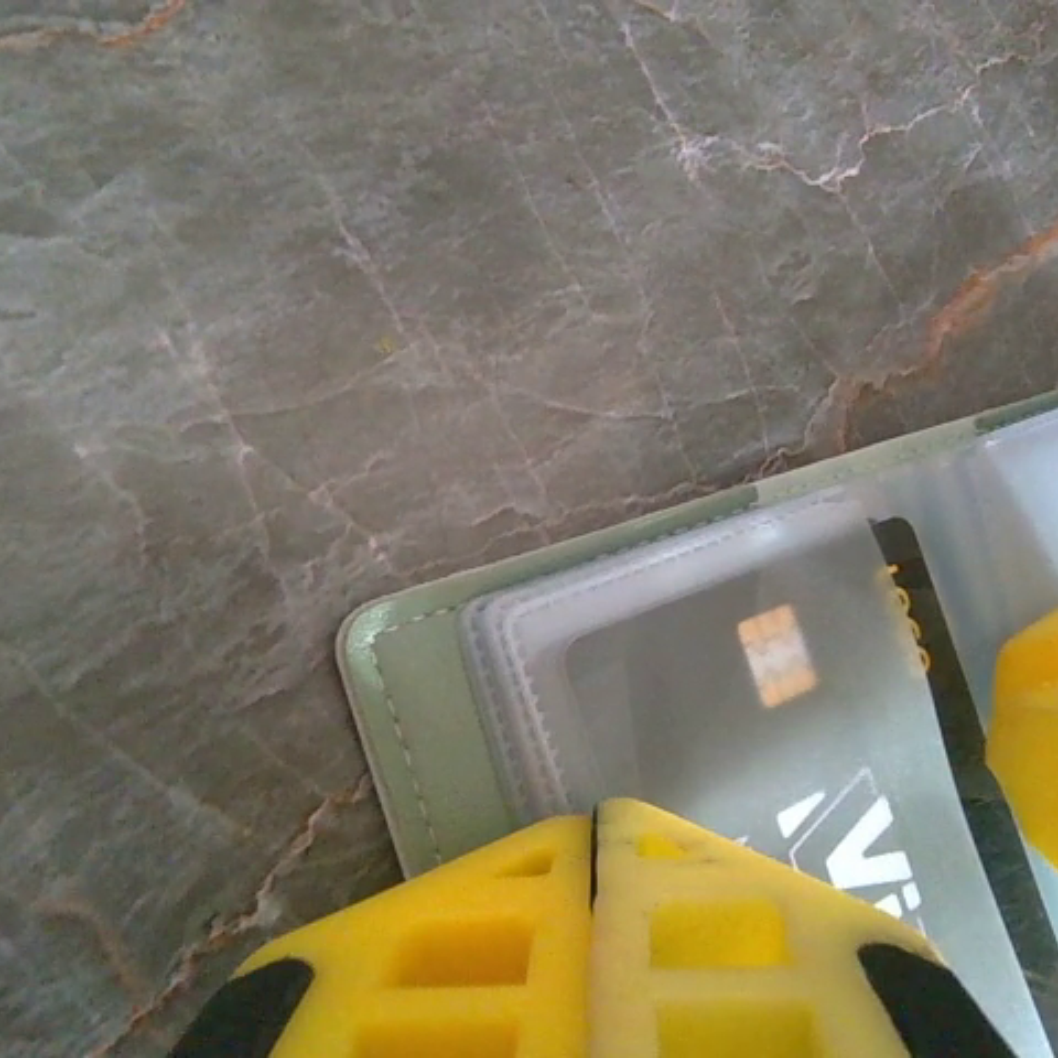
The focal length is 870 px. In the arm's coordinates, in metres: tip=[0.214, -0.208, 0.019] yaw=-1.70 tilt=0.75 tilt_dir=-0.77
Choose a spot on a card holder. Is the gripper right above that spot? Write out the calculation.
Card holder: pixel (393, 728)
Going straight down, the gripper lands at: (564, 832)
Error right in the picture ~ -0.020 m
Error up in the picture ~ 0.014 m
Picture right, in the arm's axes = (cos(yaw), sin(yaw)) = (cos(-1.70), sin(-1.70)) = (-0.129, -0.992)
Picture up, in the arm's axes = (-sin(yaw), cos(yaw)) = (0.992, -0.129)
Move = error right * picture right + error up * picture up = -0.020 * (-0.129, -0.992) + 0.014 * (0.992, -0.129) = (0.016, 0.018) m
Target = tip + move = (0.214, -0.208) + (0.016, 0.018) = (0.230, -0.190) m
Length of the move = sqrt(0.016**2 + 0.018**2) = 0.024 m
Lined up (within 0.02 m)? 0.024 >= 0.02, so no
